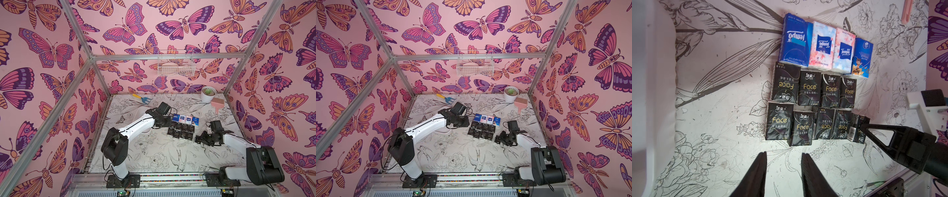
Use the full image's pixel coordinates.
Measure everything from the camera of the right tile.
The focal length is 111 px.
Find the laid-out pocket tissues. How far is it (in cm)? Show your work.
Pixel: (809, 90)
Edges: (808, 105), (811, 71)
Size in pixels = √((811 − 808)² + (105 − 71)²) = 34 px
Physical size ≈ 6.1 cm
Depth = focal length × physical size ÷ size in pixels = 111 × 6.1 ÷ 34 = 19.9 cm
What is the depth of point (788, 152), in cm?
23.0
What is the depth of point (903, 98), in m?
0.348
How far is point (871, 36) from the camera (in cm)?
27.8
